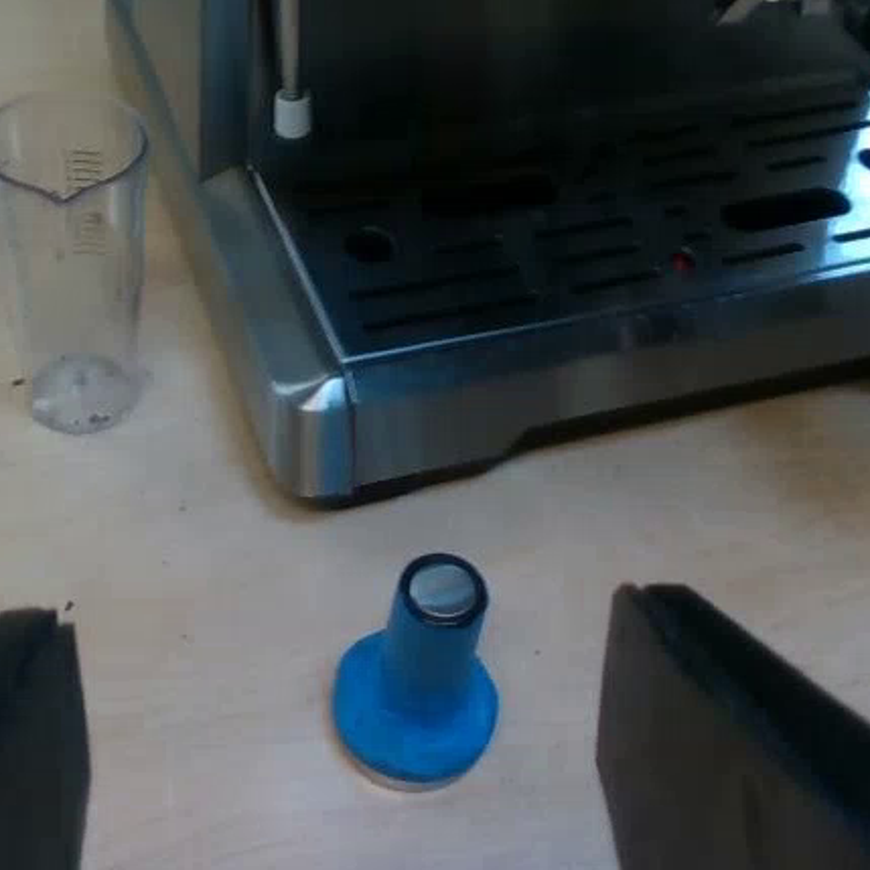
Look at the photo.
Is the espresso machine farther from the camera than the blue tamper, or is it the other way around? The espresso machine.
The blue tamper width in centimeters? 4.6 cm.
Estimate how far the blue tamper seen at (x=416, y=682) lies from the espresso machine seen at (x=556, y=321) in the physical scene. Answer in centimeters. 14.7 cm.
